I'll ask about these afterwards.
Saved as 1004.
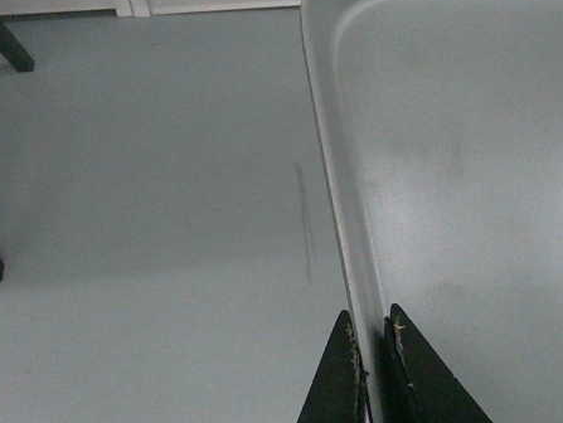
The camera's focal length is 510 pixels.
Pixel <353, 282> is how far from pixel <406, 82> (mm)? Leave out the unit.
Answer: 59
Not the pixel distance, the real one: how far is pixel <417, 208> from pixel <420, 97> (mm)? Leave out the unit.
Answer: 31
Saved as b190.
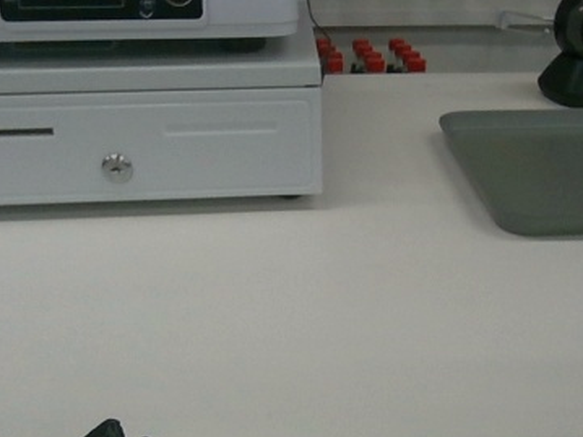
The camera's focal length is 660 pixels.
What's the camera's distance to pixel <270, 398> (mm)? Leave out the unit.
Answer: 310
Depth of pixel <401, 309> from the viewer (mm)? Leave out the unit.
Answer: 382
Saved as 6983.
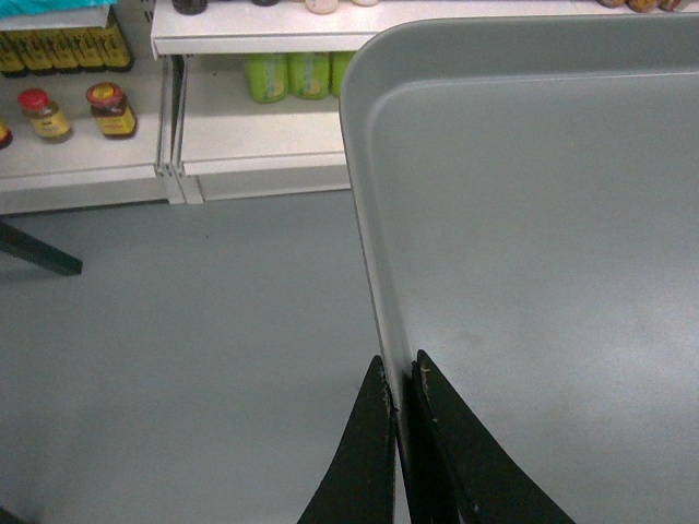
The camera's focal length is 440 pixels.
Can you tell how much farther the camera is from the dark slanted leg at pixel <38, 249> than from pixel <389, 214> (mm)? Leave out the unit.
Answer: 753
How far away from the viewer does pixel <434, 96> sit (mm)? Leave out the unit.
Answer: 142
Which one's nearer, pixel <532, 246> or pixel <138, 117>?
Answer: pixel <532, 246>
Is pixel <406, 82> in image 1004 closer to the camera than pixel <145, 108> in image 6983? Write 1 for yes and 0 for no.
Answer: 1
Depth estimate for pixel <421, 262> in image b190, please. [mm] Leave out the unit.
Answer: 433
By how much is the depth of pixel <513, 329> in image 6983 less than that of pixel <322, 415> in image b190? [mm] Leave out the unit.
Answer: 189
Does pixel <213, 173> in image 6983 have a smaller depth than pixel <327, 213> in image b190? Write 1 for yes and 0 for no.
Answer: 0
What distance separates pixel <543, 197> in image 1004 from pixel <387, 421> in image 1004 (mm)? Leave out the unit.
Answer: 65
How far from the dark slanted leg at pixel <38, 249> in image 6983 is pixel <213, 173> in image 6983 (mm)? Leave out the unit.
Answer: 381
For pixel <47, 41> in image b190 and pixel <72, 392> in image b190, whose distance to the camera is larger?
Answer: pixel <47, 41> in image b190
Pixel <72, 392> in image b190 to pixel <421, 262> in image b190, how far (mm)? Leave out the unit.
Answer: 231
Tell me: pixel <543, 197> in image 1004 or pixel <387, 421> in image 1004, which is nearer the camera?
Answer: pixel <387, 421> in image 1004
